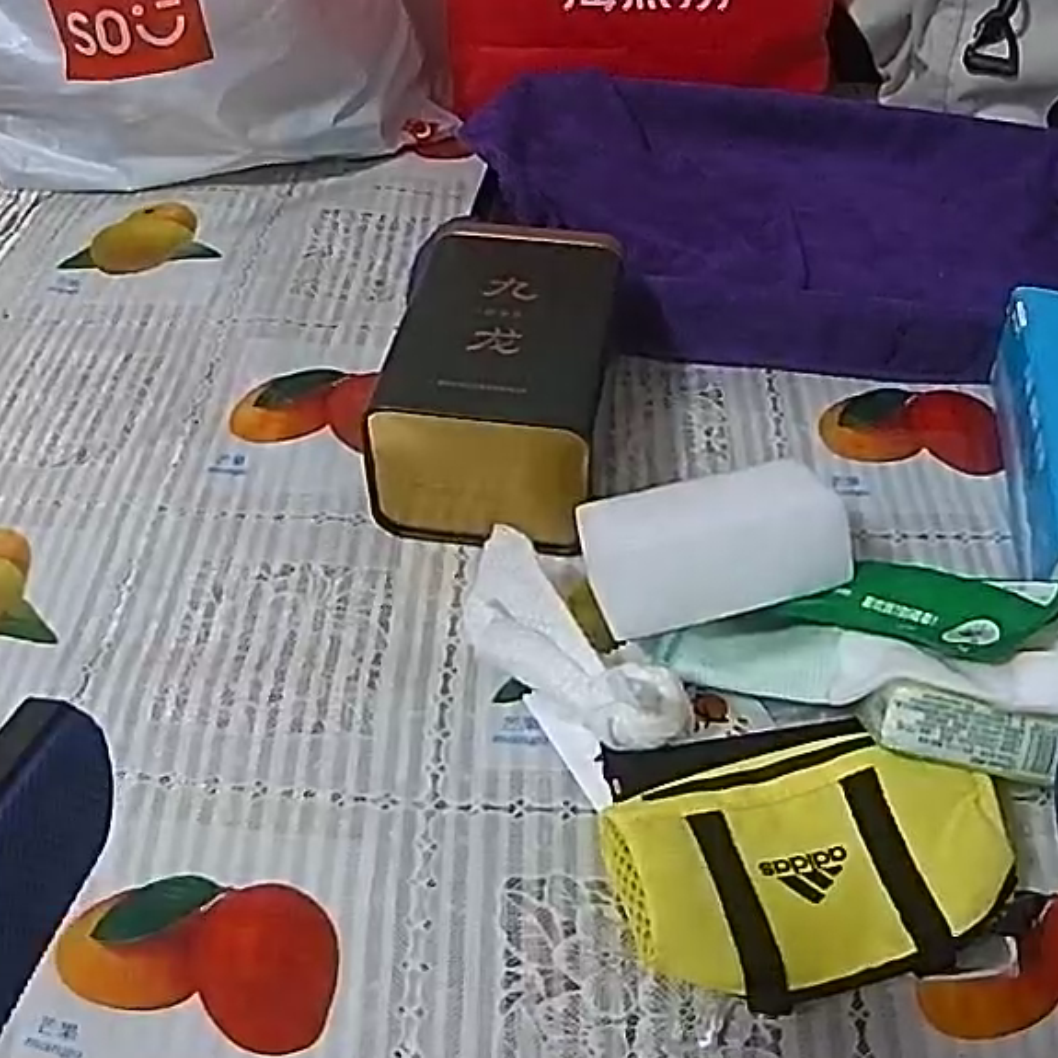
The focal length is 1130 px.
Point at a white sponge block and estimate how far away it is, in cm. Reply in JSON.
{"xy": [718, 547], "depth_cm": 35.1}
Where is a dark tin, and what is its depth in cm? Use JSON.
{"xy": [497, 381], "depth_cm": 38.7}
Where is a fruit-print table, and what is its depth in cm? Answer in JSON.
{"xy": [166, 657], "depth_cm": 36.4}
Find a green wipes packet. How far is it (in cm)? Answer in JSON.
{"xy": [948, 611], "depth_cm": 32.5}
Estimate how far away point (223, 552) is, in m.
0.405
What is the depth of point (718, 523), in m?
0.353
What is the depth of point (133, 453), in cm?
44.3
